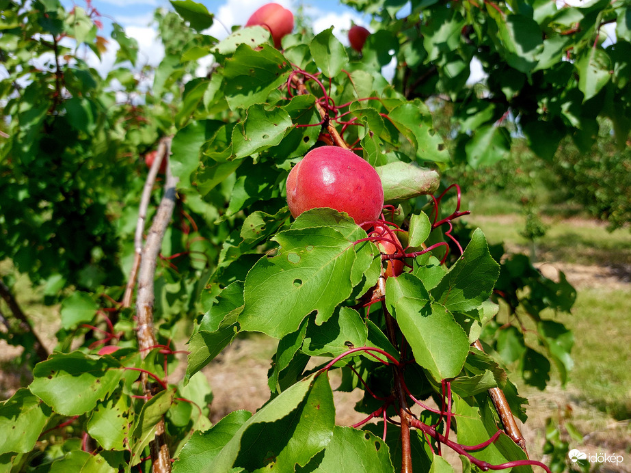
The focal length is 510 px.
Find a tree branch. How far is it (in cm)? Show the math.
Position in the image: (504, 412)
Endpoints: (474, 342), (526, 456)
Span in the image = √((526 − 474)² + (456 − 342)²) = 125 px
Physical span ≈ 6.5 cm
Distance from the camera = focal length × physical span / span in the image = 510 × 6.5 / 125 = 26.5 cm
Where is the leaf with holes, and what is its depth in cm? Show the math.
Position in the image: (300, 280)
Endpoints: (241, 327), (364, 232)
Span in the image = √((364 − 241)² + (327 − 232)²) = 155 px
Physical span ≈ 7.1 cm
Distance from the camera = focal length × physical span / span in the image = 510 × 7.1 / 155 = 23.4 cm
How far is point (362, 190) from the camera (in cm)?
26.4
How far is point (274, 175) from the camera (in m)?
0.341
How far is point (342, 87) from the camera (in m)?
0.370
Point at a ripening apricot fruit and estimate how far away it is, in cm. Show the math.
Position in the image: (336, 184)
Endpoints: (288, 176), (383, 194)
Span in the image = √((383 − 288)² + (194 − 176)²) = 97 px
Physical span ≈ 5.0 cm
Distance from the camera = focal length × physical span / span in the image = 510 × 5.0 / 97 = 26.3 cm
